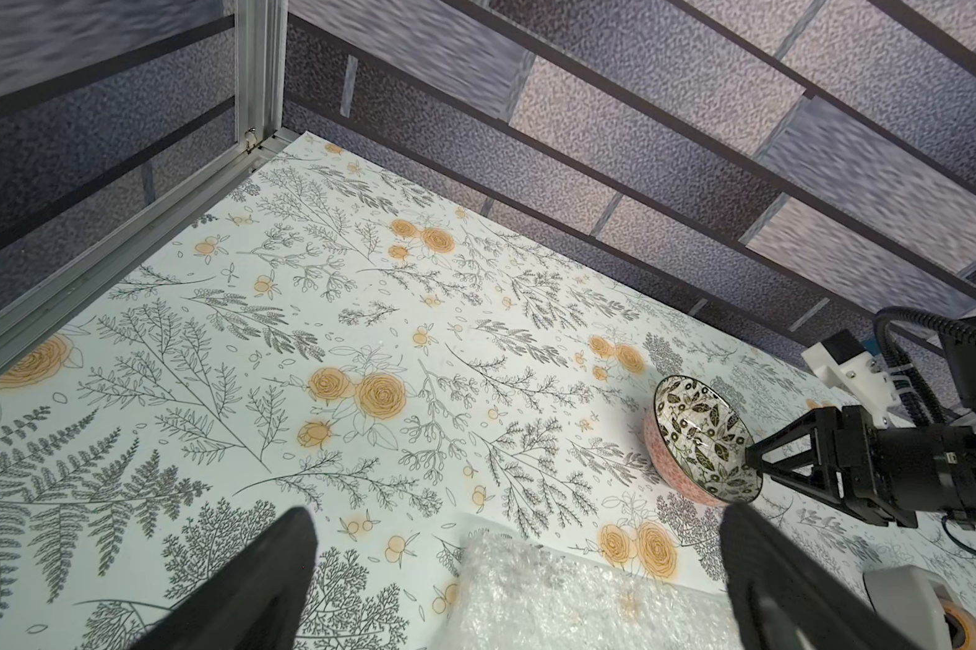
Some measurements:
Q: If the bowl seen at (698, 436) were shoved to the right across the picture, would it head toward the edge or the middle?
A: The edge.
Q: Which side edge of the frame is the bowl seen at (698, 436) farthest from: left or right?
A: Left.
